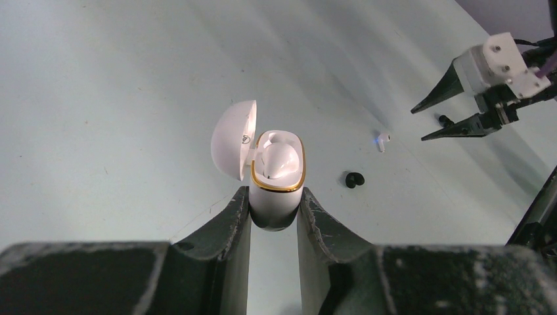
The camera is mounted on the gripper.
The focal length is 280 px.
camera range to pixel x=427, y=195 - 17.0 inches.
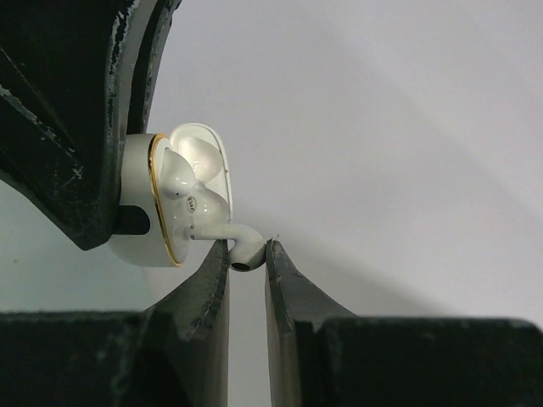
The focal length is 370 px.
camera range to pixel x=197, y=86 - 24.2 inches.
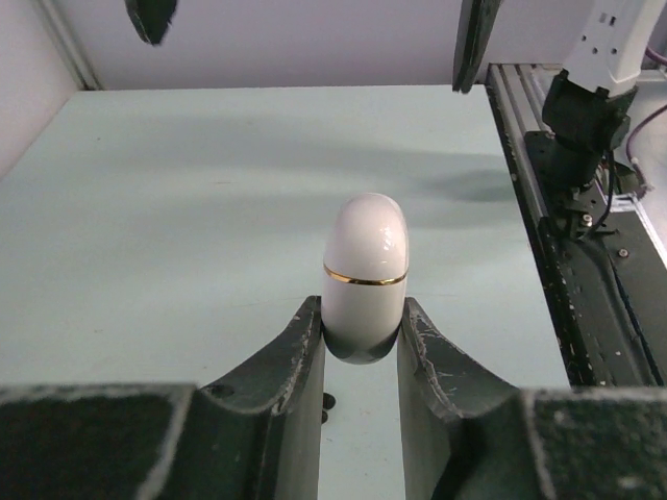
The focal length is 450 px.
camera range to pixel x=419, y=184 - 23.2 inches.
